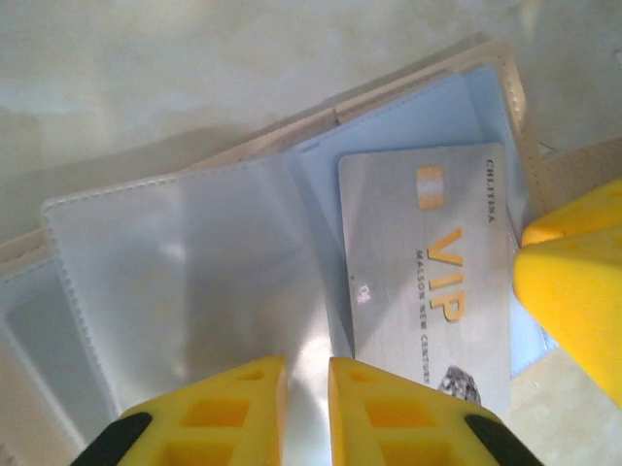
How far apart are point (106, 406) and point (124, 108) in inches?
2.76

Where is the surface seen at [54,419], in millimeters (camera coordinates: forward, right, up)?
(87, -57, -42)

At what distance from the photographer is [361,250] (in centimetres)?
9.8

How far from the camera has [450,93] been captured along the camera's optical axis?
0.105m

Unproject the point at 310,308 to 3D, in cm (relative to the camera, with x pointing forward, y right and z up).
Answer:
(9.7, 0.2, -1.8)

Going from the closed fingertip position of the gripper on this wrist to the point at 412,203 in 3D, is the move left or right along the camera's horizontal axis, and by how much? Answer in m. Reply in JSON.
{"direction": "right", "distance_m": 0.028}

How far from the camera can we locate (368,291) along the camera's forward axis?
0.100m

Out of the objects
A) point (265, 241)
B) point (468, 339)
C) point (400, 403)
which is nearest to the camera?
point (400, 403)

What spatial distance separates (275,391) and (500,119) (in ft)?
0.320

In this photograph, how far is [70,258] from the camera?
0.080 m

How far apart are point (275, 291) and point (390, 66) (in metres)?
0.070

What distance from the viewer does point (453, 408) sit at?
0.066m

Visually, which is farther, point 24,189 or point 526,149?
point 526,149

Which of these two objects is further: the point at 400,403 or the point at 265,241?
the point at 265,241

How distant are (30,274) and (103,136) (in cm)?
3.4

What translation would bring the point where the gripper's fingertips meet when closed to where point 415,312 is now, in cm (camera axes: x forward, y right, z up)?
(1.2, 3.0, 1.3)

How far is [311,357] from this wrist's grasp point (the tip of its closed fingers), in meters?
0.006

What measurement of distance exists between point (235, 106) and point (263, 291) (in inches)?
1.82

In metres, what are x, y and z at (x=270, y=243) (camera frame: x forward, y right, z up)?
(0.094, -0.008, -0.002)

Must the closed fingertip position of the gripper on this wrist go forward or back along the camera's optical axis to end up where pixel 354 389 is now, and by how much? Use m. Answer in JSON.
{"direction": "back", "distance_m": 0.021}

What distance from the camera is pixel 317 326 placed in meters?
0.098

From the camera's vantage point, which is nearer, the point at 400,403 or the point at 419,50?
the point at 400,403

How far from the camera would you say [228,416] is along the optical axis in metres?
0.072

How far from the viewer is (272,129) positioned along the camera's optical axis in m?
0.098

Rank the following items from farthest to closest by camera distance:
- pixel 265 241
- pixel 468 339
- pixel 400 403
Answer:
1. pixel 468 339
2. pixel 265 241
3. pixel 400 403

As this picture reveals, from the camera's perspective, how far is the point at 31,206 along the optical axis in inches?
3.23

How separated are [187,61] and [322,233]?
0.172 ft
